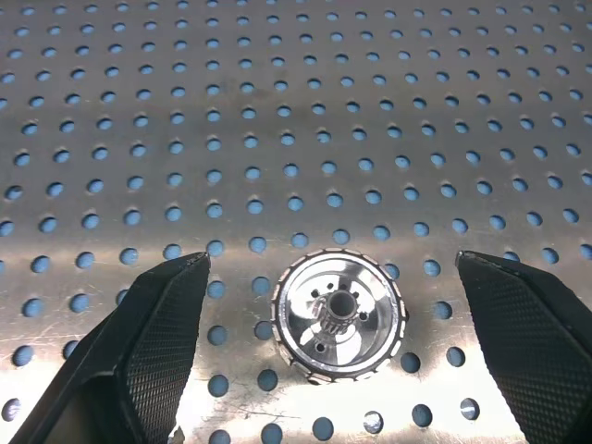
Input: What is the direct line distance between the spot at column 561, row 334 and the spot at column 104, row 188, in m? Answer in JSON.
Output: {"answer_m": 0.187}
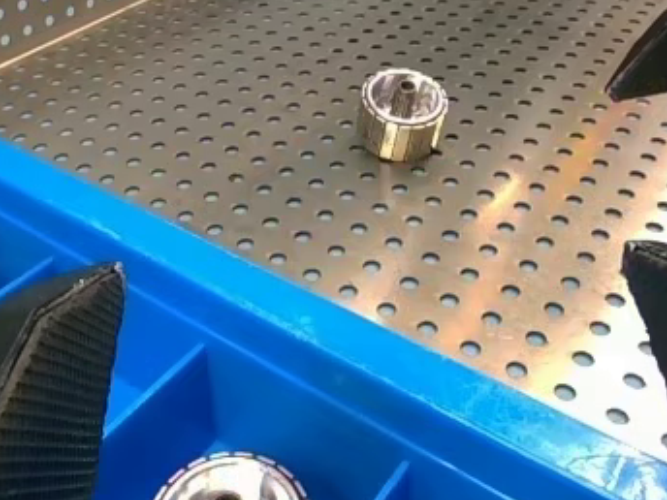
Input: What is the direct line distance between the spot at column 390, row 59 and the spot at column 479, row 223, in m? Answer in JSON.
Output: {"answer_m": 0.157}
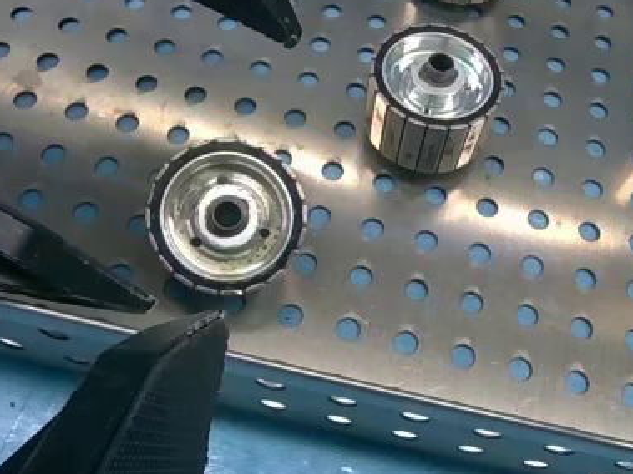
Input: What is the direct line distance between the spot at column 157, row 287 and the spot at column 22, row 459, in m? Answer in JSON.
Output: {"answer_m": 0.117}
